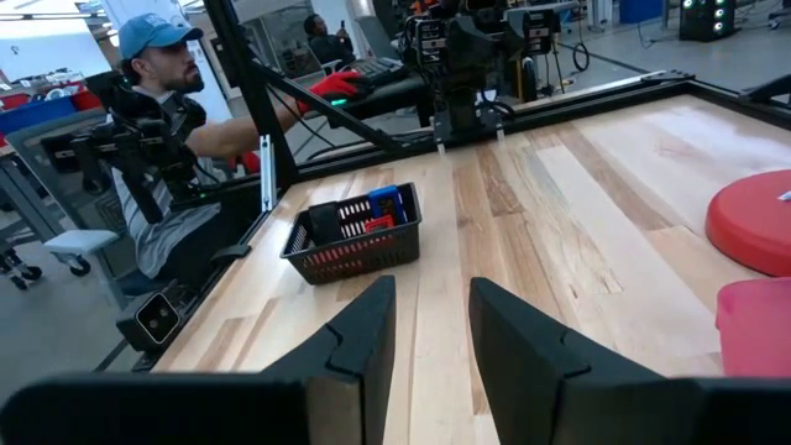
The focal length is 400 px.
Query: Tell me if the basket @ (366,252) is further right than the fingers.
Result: No
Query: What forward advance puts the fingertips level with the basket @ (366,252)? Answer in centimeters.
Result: 29.7 cm
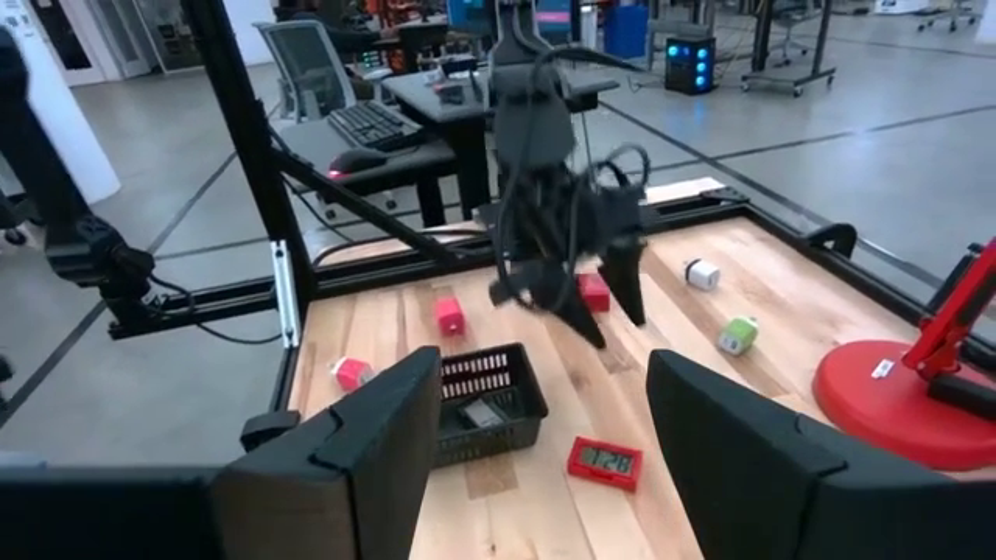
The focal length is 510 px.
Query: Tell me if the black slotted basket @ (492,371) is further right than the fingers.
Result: No
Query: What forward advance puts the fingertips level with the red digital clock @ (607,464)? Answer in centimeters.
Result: 27.5 cm
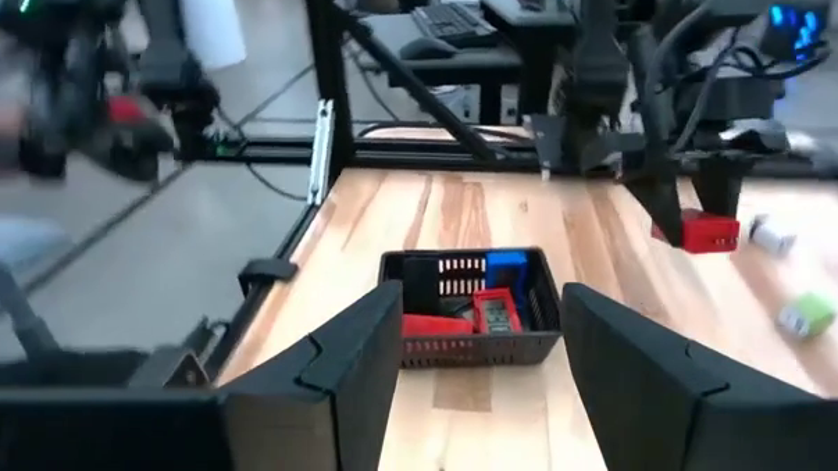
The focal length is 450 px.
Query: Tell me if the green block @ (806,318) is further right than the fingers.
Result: Yes
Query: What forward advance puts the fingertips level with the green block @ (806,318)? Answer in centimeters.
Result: 24.7 cm
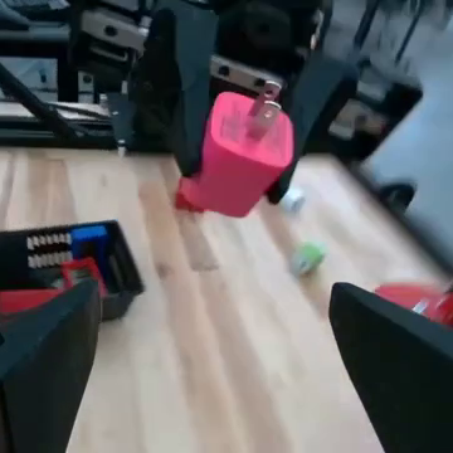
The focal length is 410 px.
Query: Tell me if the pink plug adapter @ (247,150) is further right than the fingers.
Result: Yes
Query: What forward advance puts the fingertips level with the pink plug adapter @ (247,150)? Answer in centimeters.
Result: 5.4 cm
